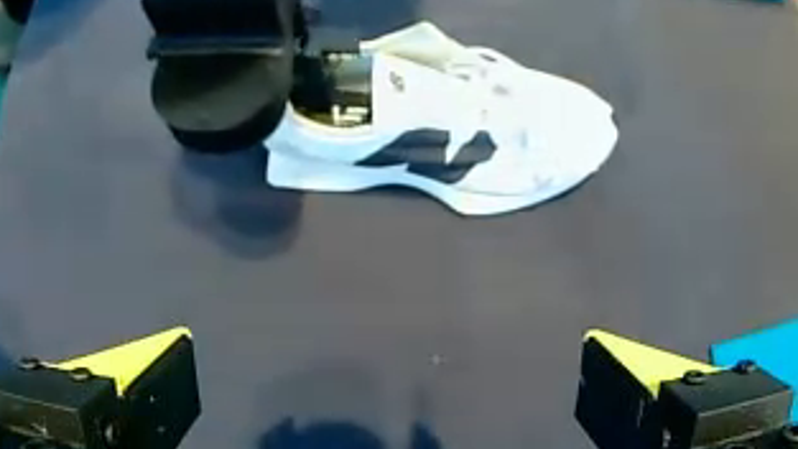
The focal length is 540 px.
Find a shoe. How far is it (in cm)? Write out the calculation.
Pixel: (493, 136)
Endpoints: (432, 195), (455, 43)
Size in pixels = √((455 − 432)² + (195 − 43)²) = 154 px
True size ≈ 11.7 cm
Depth = focal length × true size / size in pixels = 540 × 11.7 / 154 = 41.0 cm
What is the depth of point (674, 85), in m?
0.50
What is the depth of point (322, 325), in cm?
37.8
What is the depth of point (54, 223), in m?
0.39
